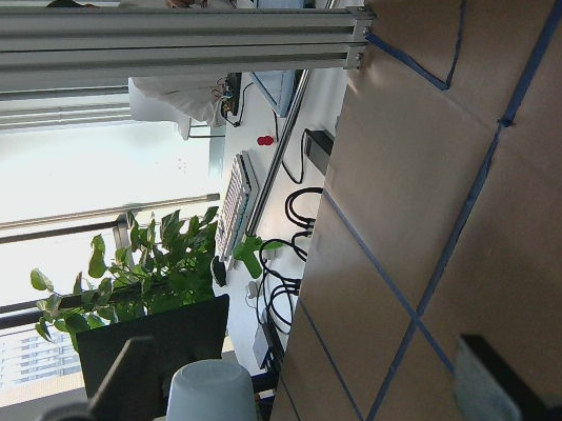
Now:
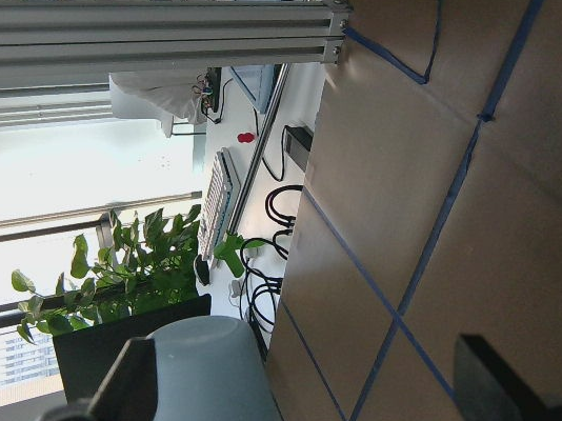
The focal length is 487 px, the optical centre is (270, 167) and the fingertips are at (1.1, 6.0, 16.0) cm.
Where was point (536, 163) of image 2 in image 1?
[555, 167]
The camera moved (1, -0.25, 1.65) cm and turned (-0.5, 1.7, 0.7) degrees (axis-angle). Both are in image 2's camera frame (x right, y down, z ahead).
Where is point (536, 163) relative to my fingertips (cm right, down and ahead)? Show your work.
Same point in image 1: (555, 167)
Lens distortion: small
With the camera's turn undone = (555, 167) rotated by (0.5, -1.7, -0.7) degrees = (536, 159)
Shift in y = 159 - 163 = -4 px, too small to triangulate
Estimated depth ≈ 35.0 cm
Right of the camera = (x - centre x) × depth / focal length = (536 - 270) × 35.0 / 487 = 19.1 cm
Down from the camera = (y - centre y) × depth / focal length = (163 - 167) × 35.0 / 487 = -0.3 cm
Offset = (right, down, depth) - fingertips = (19.1, -0.3, 35.0) - (1.1, 6.0, 16.0) = (18.0, -6.3, 19.0) cm
Between the fingers? no
